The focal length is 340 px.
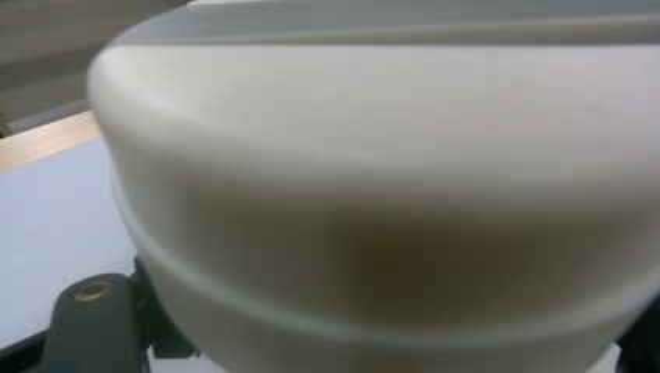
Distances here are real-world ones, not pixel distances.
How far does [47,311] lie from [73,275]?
0.020 metres

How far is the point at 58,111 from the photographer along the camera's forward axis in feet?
4.083

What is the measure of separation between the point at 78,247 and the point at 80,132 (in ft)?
0.630

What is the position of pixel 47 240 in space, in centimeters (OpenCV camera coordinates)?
(-16.7, 3.2, 19.8)

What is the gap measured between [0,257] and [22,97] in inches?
51.33

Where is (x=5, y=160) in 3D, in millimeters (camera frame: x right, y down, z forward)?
(-283, -23, 292)

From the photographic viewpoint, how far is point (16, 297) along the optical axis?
0.556ft

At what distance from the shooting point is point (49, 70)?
1.149m

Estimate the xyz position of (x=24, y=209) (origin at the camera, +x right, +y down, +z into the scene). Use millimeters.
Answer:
(-198, 14, 216)

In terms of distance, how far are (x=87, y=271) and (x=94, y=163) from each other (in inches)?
4.21

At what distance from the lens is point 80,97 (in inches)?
49.52

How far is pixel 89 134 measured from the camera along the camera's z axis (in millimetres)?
329

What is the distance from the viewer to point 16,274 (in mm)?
180

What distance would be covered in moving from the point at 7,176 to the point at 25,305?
0.415 ft

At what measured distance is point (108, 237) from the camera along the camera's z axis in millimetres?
202

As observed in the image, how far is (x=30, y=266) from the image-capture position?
0.184m

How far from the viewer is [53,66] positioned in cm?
115.4
